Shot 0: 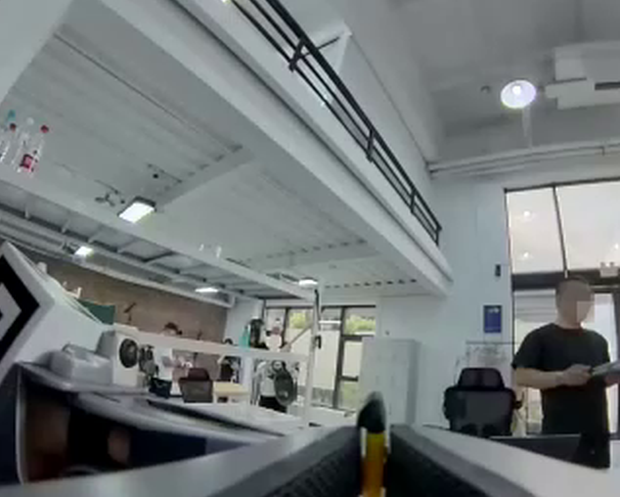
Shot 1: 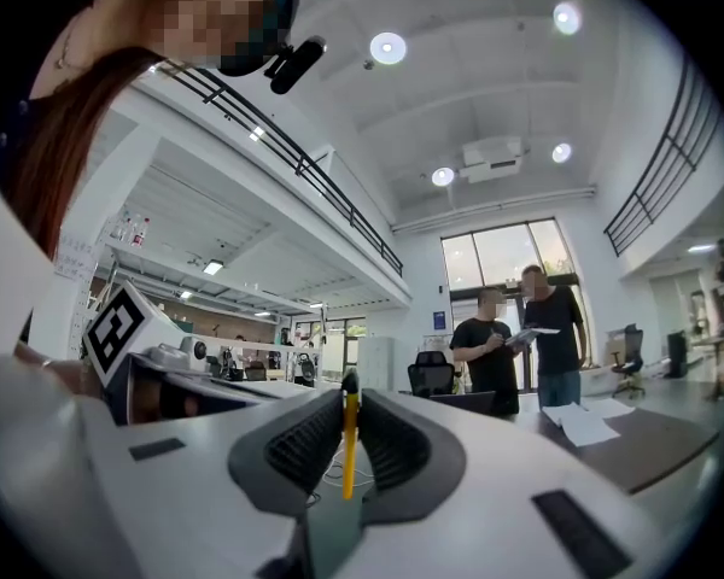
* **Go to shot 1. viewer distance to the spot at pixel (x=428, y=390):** 1.70 metres
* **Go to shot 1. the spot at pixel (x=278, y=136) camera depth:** 2.19 metres
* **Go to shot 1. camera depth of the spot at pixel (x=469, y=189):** 4.30 metres
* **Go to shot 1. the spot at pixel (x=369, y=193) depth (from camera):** 4.20 metres
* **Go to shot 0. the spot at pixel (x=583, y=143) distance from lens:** 3.32 metres
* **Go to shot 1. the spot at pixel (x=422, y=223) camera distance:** 4.75 metres
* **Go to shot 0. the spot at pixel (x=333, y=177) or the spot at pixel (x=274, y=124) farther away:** The spot at pixel (x=333, y=177)
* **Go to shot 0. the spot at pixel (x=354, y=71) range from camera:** 3.46 metres
